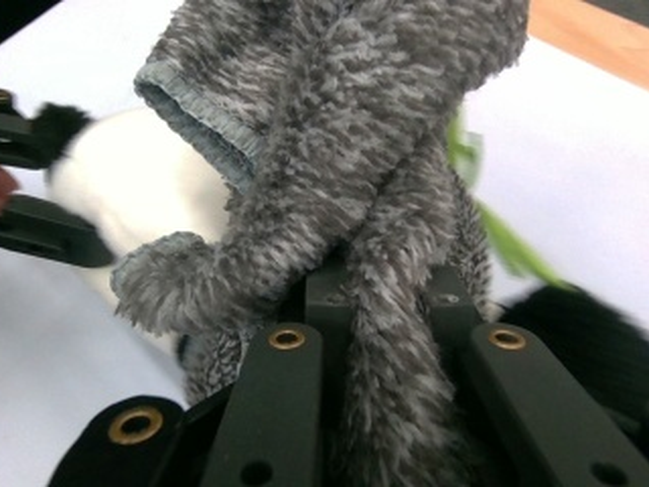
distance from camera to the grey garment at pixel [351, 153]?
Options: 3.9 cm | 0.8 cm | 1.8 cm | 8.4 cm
8.4 cm
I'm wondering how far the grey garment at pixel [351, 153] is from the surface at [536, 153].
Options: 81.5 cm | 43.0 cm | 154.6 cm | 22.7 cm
22.7 cm
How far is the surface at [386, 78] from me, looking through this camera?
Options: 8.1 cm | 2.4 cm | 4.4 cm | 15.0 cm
8.1 cm
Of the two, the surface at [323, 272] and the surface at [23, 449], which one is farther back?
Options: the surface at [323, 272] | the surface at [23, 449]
the surface at [23, 449]
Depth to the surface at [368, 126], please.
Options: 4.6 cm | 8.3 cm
8.3 cm
